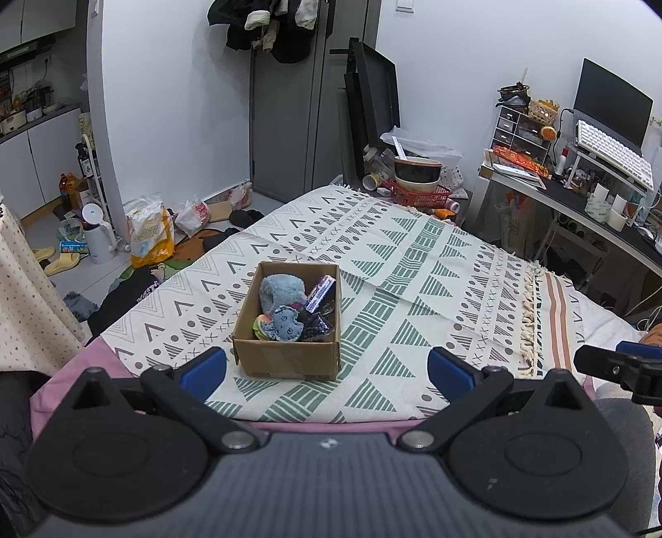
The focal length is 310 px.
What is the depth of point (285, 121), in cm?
153.8
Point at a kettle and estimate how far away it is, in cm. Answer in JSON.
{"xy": [97, 240], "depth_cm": 117.4}
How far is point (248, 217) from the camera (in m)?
1.585
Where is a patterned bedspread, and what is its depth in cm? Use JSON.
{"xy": [414, 265], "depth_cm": 71.2}
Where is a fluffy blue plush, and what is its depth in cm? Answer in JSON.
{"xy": [279, 292], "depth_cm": 50.6}
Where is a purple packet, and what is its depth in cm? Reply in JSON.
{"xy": [321, 288], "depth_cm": 52.1}
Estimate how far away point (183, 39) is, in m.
1.002
